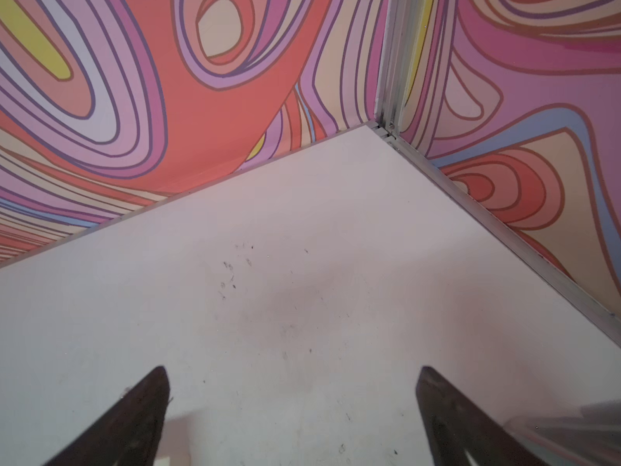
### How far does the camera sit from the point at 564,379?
9.4 in

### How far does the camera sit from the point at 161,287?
12.4 in

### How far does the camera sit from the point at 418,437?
8.7 in

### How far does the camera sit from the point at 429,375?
3.7 in

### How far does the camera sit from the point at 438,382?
3.5 in

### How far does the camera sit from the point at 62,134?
12.2 in

